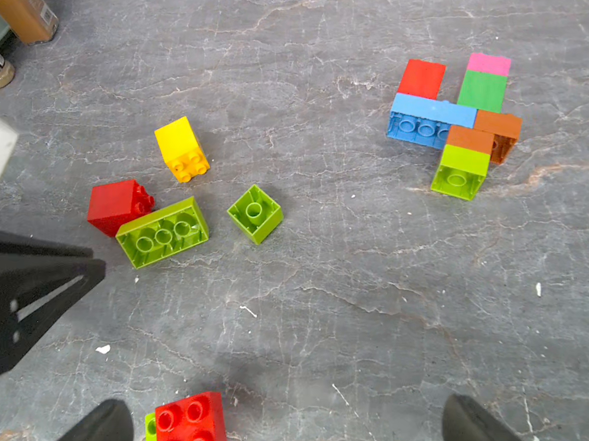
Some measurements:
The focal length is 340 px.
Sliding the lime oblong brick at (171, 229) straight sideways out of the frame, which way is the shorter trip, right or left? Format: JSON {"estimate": "left"}
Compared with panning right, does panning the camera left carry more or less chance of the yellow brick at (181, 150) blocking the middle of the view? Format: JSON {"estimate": "more"}
